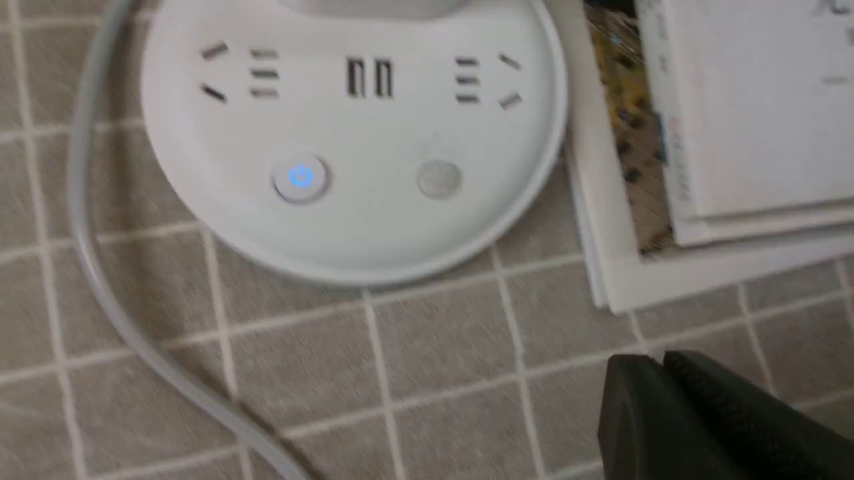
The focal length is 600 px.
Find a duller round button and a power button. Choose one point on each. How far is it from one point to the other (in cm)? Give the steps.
Duller round button: at (438, 179), depth ≈ 18.8 cm
Power button: at (300, 178), depth ≈ 17.8 cm
Difference in the image plane ≈ 4.1 cm
Depth difference = 18.8 - 17.8 = 1.0 cm
Distance = √(difference in the image plane² + depth difference²) = √(4.1² + 1.0²) = 4.2 cm
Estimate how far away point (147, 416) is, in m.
0.187
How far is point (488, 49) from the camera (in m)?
0.196
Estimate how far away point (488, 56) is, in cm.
19.5
